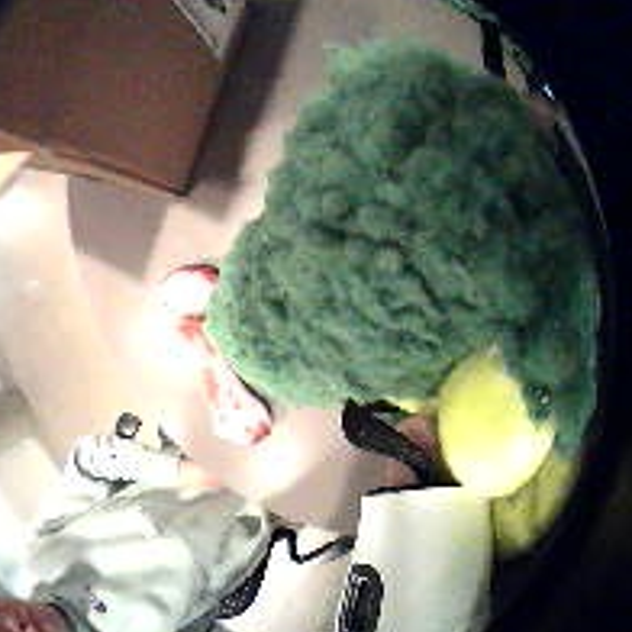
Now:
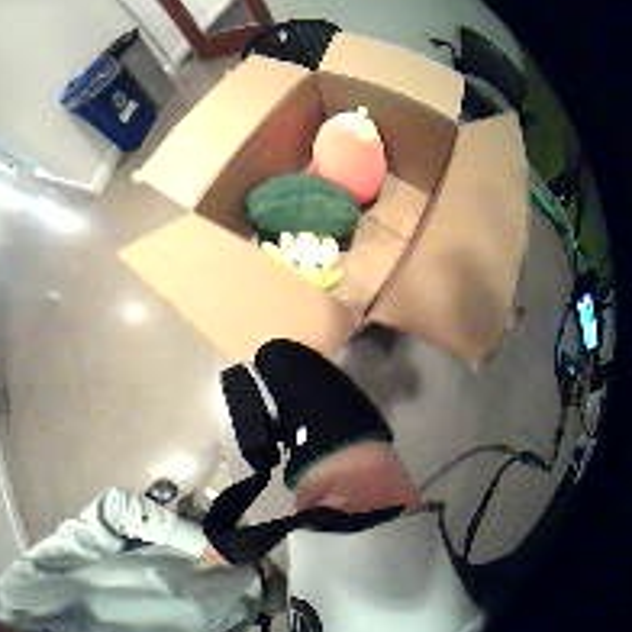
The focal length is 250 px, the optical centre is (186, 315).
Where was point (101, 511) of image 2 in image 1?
[77, 459]
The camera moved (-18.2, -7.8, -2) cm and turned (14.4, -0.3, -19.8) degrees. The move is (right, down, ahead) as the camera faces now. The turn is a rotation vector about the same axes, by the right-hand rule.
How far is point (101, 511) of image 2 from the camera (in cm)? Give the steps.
Same point in image 1: (77, 459)
Lens distortion: too large to triangulate
Depth by eye ≈ 43.8 cm
